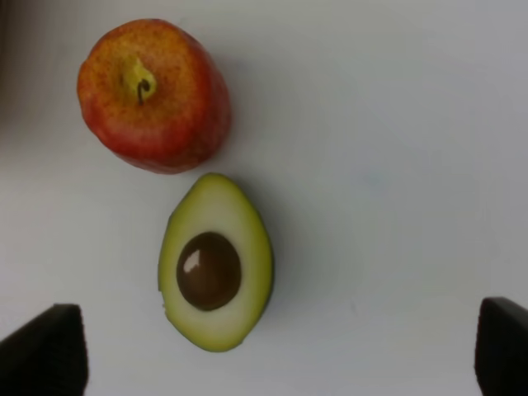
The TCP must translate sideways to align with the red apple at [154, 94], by 5.7 centimeters to the left.
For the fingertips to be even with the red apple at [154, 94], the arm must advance 14.9 centimeters.
